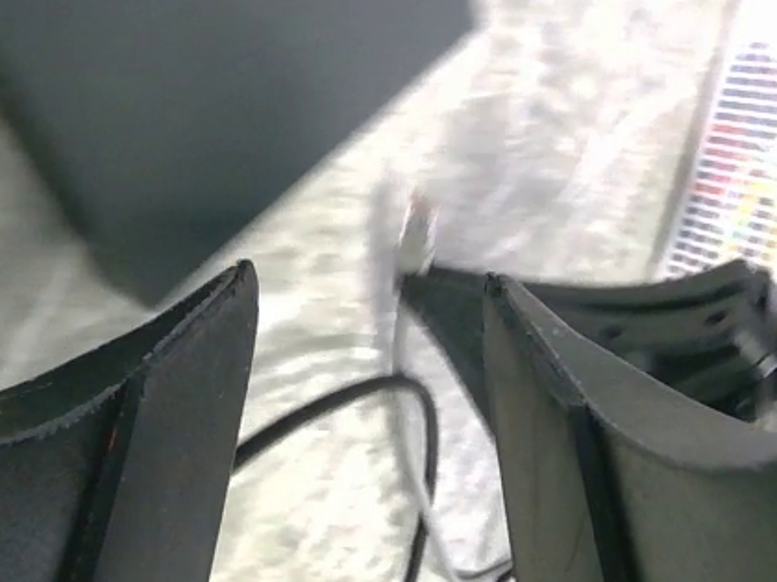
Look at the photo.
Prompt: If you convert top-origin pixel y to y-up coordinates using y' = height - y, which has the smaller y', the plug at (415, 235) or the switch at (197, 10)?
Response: The plug

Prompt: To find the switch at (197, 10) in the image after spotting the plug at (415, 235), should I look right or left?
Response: Left

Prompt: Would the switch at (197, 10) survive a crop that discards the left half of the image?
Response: No

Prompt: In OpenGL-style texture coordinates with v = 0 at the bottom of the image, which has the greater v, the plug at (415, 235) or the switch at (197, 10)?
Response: The switch

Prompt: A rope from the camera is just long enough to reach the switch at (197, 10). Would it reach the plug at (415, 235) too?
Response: No

